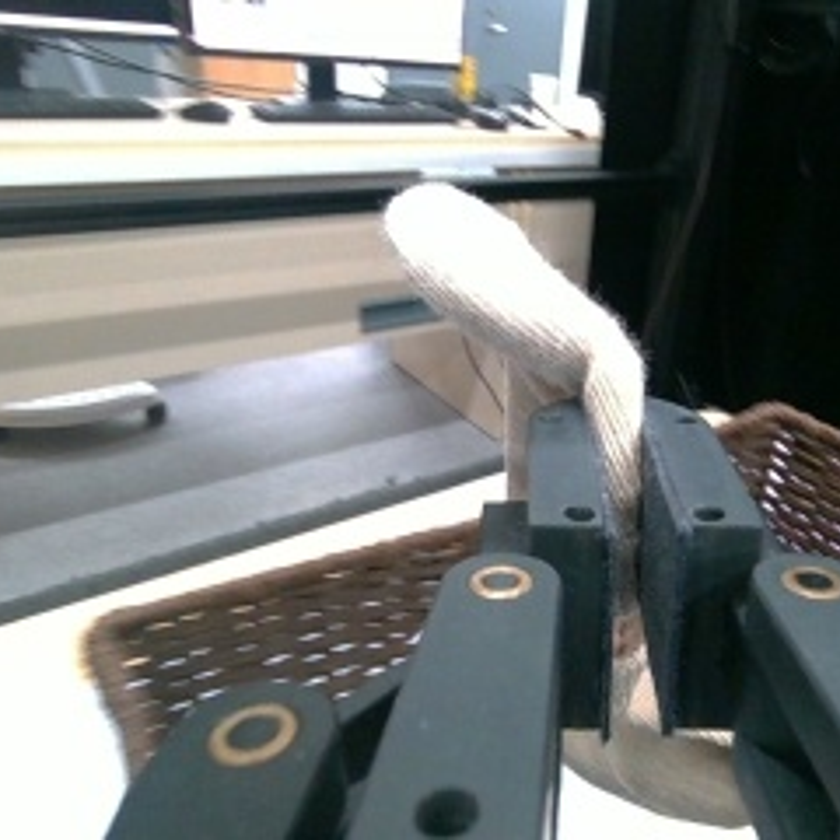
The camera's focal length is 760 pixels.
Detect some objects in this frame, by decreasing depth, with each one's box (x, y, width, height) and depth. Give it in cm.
1. black keyboard: [252, 102, 206, 20], 150.8 cm
2. black computer mouse: [175, 98, 56, 24], 142.9 cm

